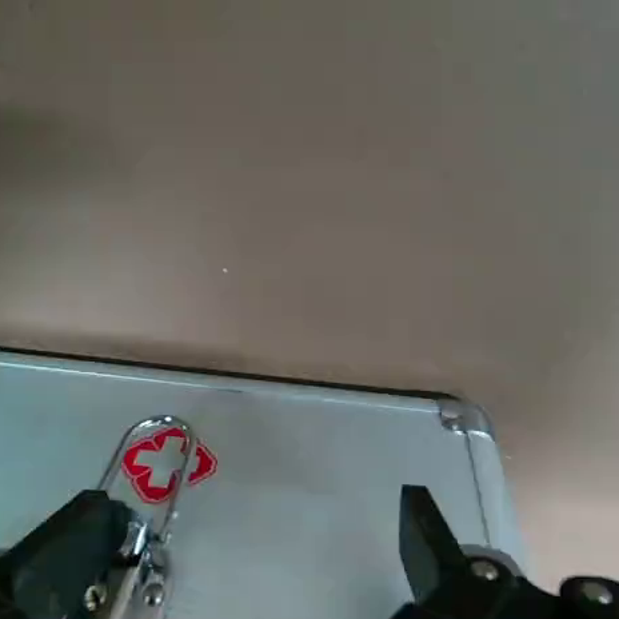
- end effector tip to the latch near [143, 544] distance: 35 mm.
